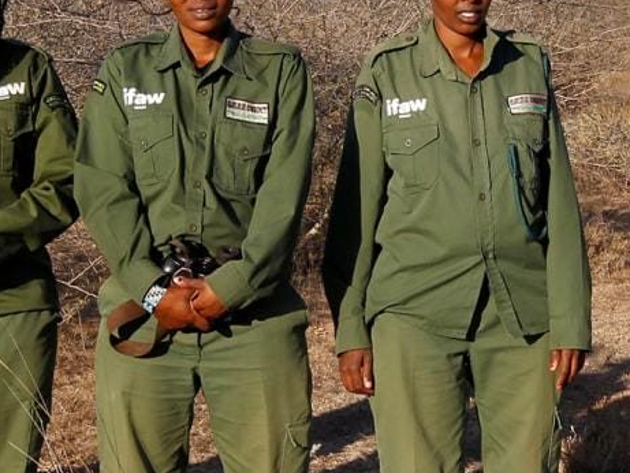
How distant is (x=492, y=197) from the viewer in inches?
165

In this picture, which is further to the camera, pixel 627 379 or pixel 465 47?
pixel 627 379

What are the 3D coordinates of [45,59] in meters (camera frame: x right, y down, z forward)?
(-0.71, -0.46, 4.36)

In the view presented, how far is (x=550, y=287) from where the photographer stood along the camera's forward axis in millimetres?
4225

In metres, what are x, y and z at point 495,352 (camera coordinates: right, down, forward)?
(0.46, 0.30, 4.25)

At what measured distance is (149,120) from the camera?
4.16m

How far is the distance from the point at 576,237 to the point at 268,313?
2.64 ft

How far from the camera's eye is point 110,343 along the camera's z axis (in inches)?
166

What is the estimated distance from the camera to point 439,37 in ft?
14.0

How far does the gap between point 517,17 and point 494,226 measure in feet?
22.6

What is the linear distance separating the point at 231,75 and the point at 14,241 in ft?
2.25

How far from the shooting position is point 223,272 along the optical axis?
4036 millimetres

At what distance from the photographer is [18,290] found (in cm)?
424

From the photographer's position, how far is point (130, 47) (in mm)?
4261

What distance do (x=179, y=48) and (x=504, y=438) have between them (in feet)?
4.27

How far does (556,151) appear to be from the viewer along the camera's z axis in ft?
13.9

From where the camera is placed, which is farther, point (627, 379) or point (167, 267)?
point (627, 379)

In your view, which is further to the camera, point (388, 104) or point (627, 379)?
point (627, 379)

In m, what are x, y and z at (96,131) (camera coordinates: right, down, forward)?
(-0.55, -0.26, 4.19)

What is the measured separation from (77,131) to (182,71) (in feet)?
1.09

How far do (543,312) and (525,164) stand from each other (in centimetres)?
38
